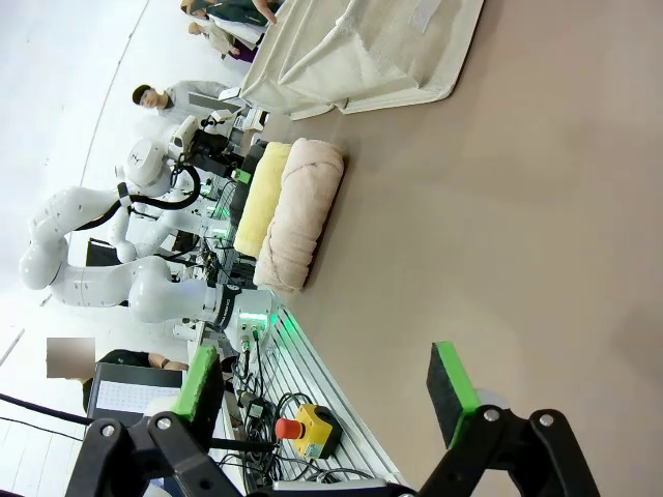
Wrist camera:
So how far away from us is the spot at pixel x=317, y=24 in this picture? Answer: Roughly 512 millimetres from the viewpoint.
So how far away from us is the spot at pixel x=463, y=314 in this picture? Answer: Roughly 265 millimetres from the viewpoint.
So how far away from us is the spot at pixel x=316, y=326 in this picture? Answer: Roughly 472 millimetres from the viewpoint.
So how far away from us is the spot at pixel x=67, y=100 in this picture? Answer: Roughly 3680 millimetres from the viewpoint.
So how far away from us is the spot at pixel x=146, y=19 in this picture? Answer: Roughly 3810 millimetres from the viewpoint.
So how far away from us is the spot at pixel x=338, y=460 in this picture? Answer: Roughly 597 millimetres from the viewpoint.
